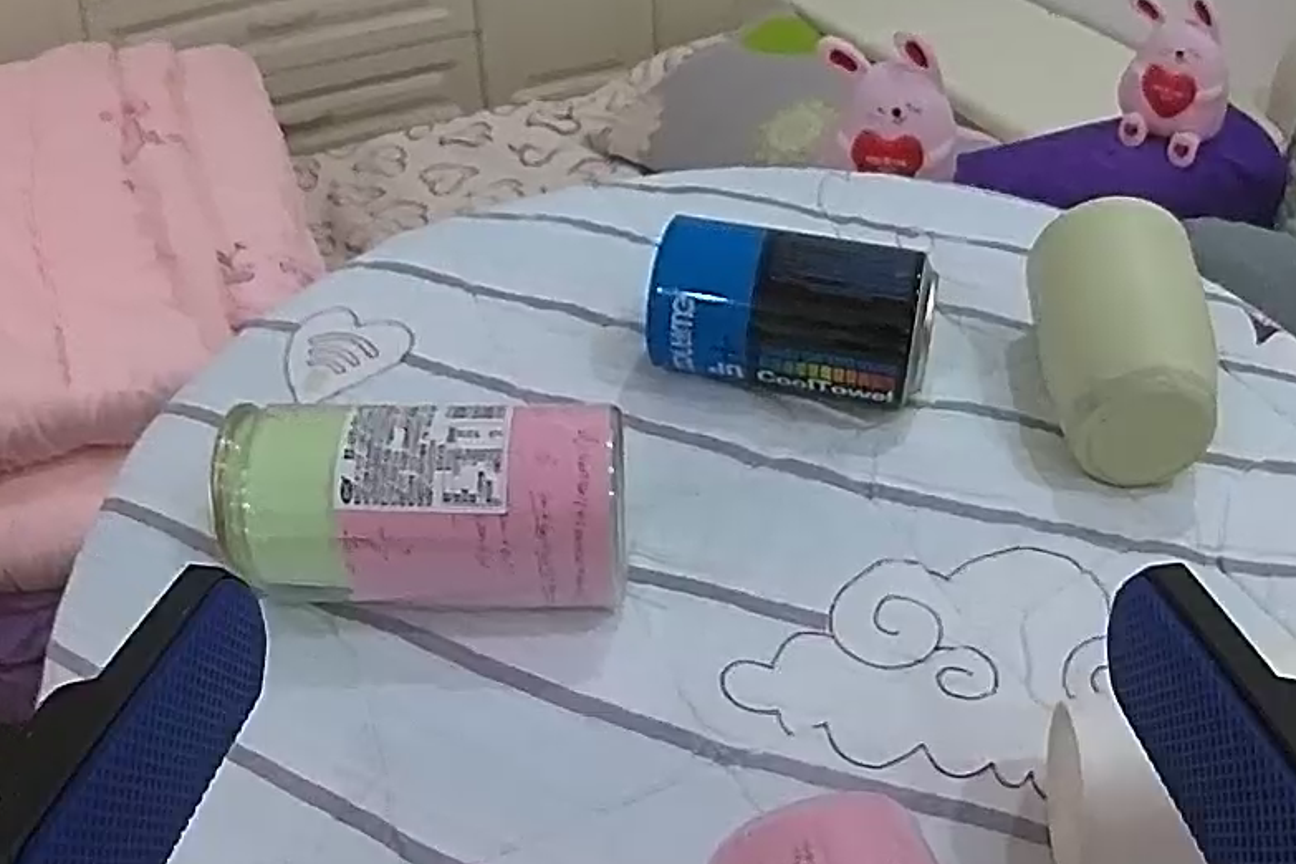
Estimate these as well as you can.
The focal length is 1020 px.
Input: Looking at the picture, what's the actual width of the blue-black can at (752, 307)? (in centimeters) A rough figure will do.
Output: 6 cm
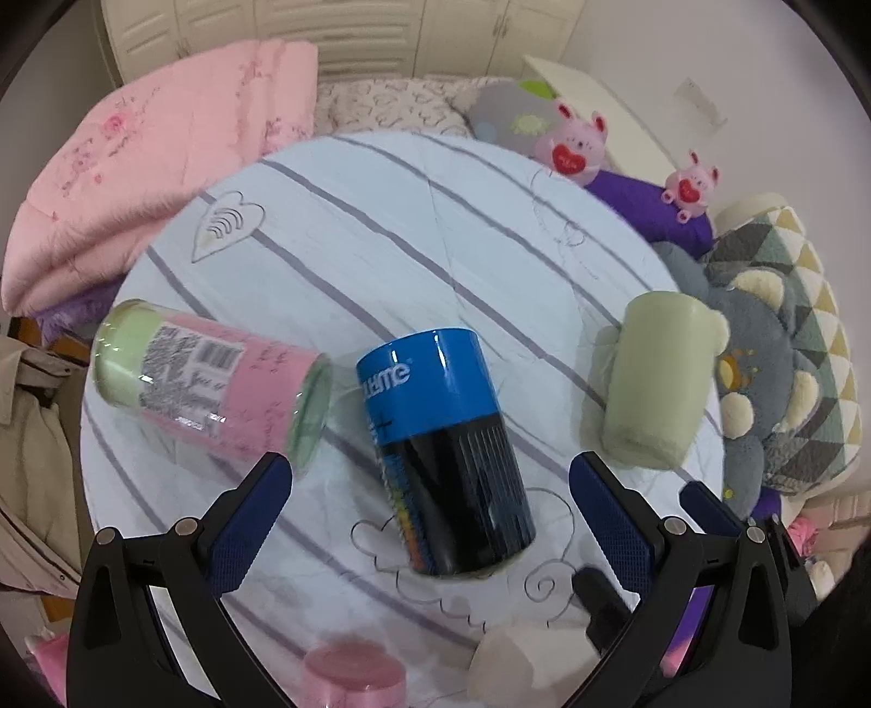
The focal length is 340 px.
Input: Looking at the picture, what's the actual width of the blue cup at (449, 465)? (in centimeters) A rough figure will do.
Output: 6 cm
